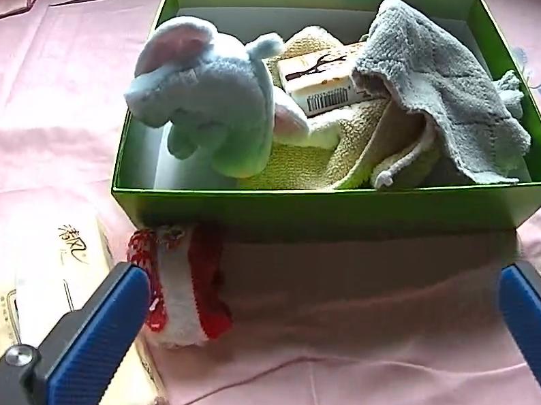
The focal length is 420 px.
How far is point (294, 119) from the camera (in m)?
0.242
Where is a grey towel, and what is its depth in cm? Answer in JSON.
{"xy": [412, 59], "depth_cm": 23.7}
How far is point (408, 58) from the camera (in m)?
0.232
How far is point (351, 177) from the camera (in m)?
0.239
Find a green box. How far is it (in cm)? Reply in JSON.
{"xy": [245, 7], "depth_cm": 34.4}
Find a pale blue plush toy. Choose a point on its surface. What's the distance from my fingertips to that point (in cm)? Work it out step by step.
Where the fingertips would meet: pixel (328, 255), depth ~ 13.1 cm
Pale blue plush toy: pixel (208, 84), depth ~ 21.2 cm
Ahead = object depth - fingertip depth = 21.2 - 13.1 = 8.1 cm
Right of the fingertips ~ -6.3 cm
Down from the fingertips ~ -6.8 cm
Total distance = sqrt(ahead**2 + right**2 + down**2) = sqrt(8.1**2 + (-6.3)**2 + (-6.8)**2) = 12.3 cm
